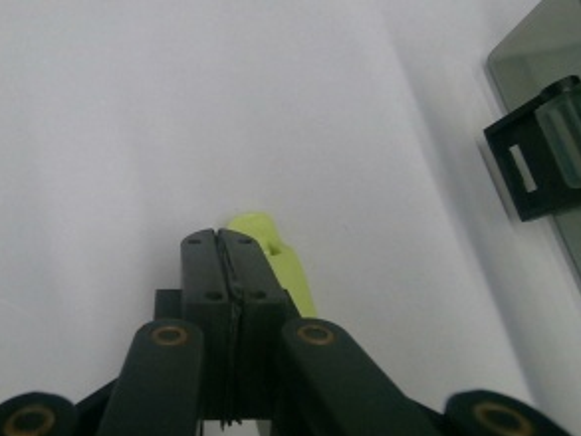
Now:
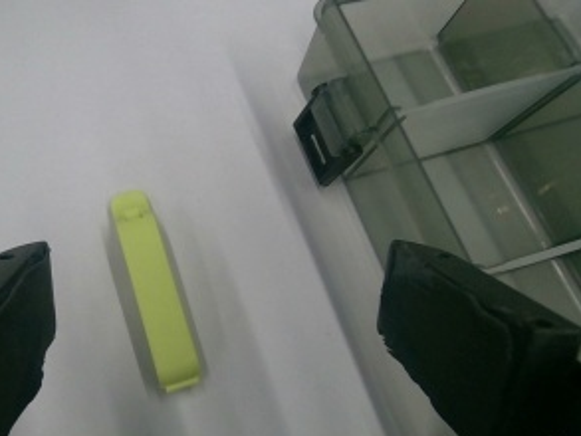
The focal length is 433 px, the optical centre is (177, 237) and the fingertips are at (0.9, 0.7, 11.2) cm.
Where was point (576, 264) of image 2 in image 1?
out of view
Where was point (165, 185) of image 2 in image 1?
[296, 205]
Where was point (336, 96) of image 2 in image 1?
out of view
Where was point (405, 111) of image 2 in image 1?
out of view
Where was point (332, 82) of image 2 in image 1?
out of view
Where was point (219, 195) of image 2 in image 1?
[371, 221]
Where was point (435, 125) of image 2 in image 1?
out of view
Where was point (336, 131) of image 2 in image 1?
out of view
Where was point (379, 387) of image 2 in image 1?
out of view
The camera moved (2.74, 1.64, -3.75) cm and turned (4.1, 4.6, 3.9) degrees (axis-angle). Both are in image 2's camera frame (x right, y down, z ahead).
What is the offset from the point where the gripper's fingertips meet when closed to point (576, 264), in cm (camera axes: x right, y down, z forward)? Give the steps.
Same point in image 1: out of view, so can't triangulate
Depth ~ 14.5 cm
Right of the camera = (x - centre x) * depth / focal length = (576 - 177) * 14.5 / 433 = 13.4 cm
Down from the camera = (y - centre y) * depth / focal length = (264 - 237) * 14.5 / 433 = 0.9 cm
Offset = (right, down, depth) - fingertips = (13.4, 0.9, 14.5) - (0.9, 0.7, 11.2) = (12.5, 0.2, 3.3) cm
Is that point where the fingertips would close? no
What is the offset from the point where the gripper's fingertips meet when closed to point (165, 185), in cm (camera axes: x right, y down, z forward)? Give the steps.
Same point in image 1: (296, 205)
Lens distortion: small
Corrected for the turn = (296, 205) rotated by (-4.1, -4.6, -3.9) degrees = (258, 230)
Disparity in x = 258 - 165 = 93 px
Pixels from centre = 258 - 177 = 81 px
Depth = (focal length * move right - pixels from centre * move ahead) / disparity = (433 * 2.74 - 81 * (-3.75)) / 93 = (1186.42 - (-303.75)) / 93 = 1490.17 / 93 = 16.0 cm
Right of the camera = (x - centre x) * depth / focal length = (165 - 177) * 16.0 / 433 = -0.4 cm
Down from the camera = (y - centre y) * depth / focal length = (185 - 237) * 16.0 / 433 = -1.9 cm
Offset = (right, down, depth) - fingertips = (-0.4, -1.9, 16.0) - (0.9, 0.7, 11.2) = (-1.3, -2.6, 4.8) cm
Is that point where the fingertips would close? no
